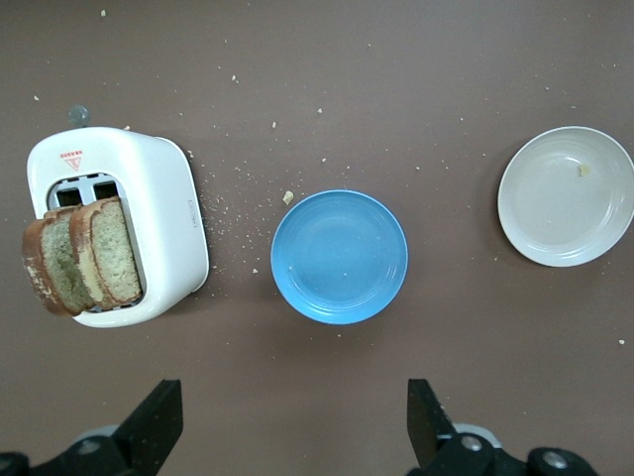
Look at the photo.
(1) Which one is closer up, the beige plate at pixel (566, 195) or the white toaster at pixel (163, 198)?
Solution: the white toaster
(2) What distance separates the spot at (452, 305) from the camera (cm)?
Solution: 59.0 cm
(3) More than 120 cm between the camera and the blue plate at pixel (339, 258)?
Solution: no
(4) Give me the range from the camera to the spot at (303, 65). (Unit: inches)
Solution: 21.3 in
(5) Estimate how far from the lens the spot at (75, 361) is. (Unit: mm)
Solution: 613 mm
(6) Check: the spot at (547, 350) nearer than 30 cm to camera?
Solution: no
